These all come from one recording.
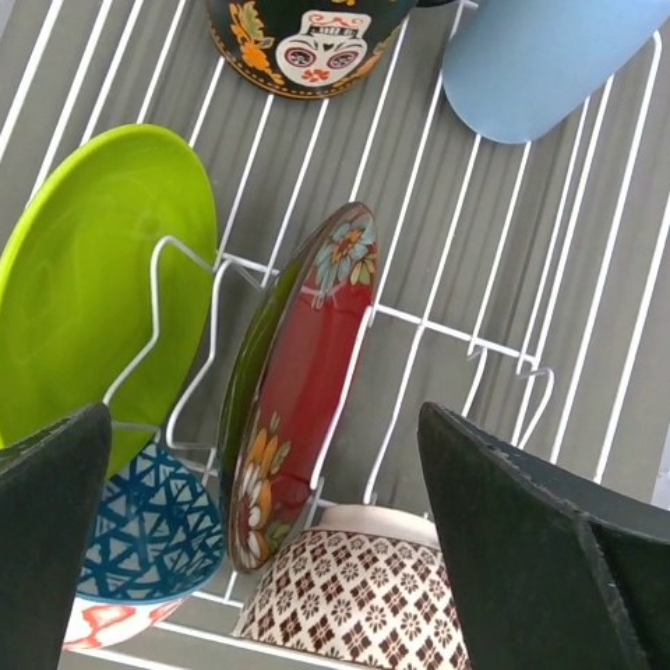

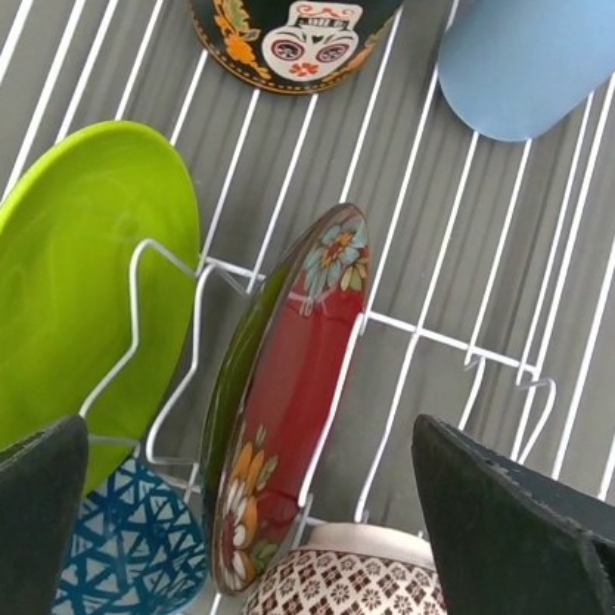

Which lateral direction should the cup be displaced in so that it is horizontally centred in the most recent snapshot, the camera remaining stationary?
left
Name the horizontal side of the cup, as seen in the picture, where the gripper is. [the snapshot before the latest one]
left
